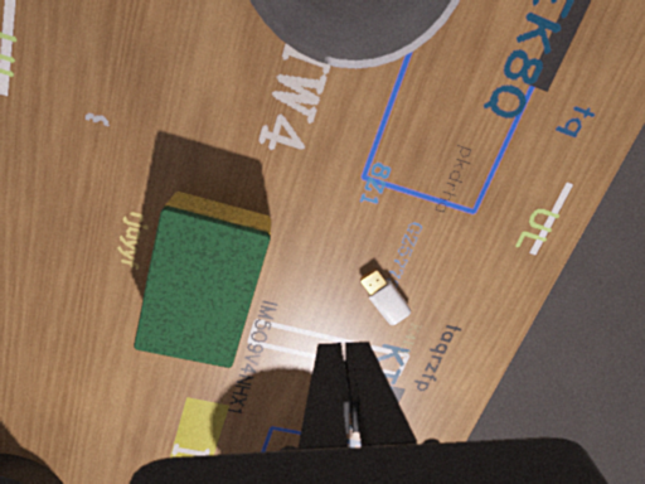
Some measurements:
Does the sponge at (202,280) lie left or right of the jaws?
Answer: Left, as far as I can tell.
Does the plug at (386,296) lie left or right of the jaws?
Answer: Right, as far as I can tell.
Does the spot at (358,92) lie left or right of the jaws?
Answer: Right, as far as I can tell.
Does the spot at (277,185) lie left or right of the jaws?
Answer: Left, as far as I can tell.
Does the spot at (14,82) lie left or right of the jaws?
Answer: Left, as far as I can tell.
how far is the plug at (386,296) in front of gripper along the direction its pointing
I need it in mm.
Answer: About 107 mm.
